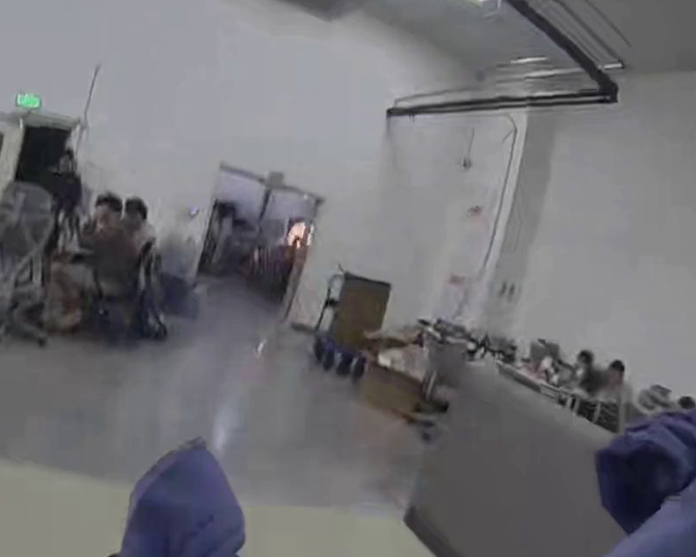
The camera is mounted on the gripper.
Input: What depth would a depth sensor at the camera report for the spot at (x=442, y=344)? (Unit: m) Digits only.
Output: 4.90
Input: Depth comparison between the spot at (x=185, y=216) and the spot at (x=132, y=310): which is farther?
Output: spot at (x=185, y=216)
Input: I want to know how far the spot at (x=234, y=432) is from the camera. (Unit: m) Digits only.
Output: 3.08
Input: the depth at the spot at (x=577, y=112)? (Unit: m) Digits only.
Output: 7.42
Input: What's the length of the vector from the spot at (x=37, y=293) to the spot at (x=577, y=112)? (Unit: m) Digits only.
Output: 7.90
